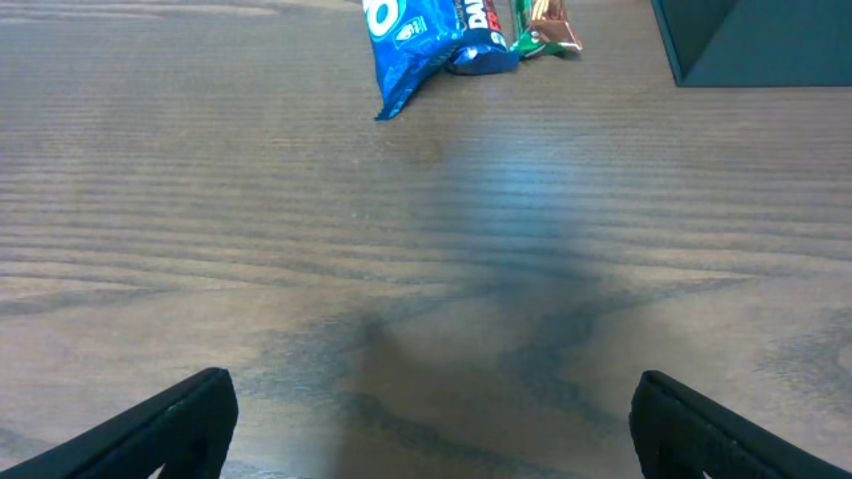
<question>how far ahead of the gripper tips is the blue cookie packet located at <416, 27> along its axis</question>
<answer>Roughly 14.8 centimetres.</answer>
